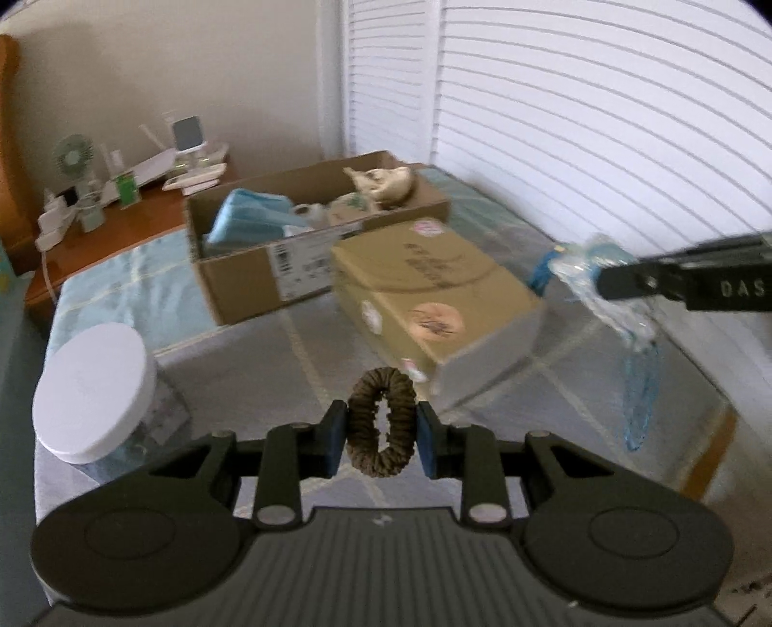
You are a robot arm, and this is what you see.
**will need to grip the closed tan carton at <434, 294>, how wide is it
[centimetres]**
~14 cm

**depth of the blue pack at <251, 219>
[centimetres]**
~26 cm

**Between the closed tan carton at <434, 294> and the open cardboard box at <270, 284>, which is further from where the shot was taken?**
the open cardboard box

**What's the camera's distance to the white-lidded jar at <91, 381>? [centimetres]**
~16 cm

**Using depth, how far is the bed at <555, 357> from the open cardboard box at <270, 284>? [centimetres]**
~23 cm

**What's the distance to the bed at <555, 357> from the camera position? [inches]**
~10 in

